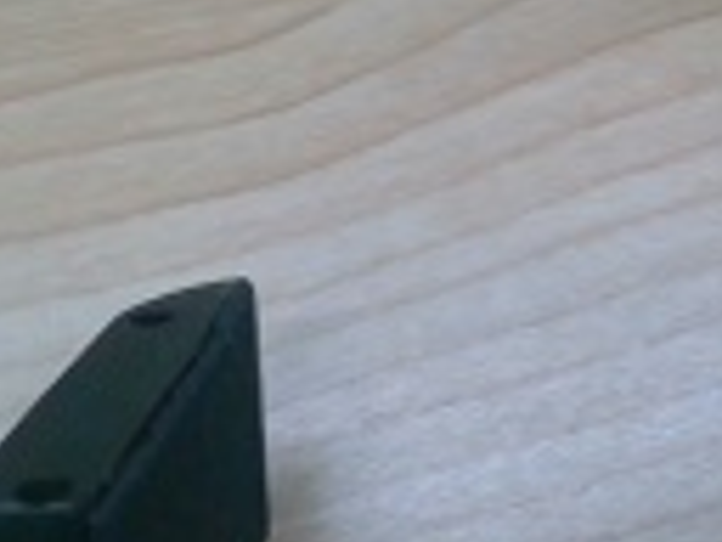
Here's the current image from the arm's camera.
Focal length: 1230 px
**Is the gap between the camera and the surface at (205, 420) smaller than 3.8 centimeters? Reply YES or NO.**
NO

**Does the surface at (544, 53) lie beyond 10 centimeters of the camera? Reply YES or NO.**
YES

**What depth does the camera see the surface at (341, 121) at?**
13.3 centimeters

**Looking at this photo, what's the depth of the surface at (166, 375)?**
8.1 centimeters

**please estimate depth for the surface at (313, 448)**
11.5 centimeters

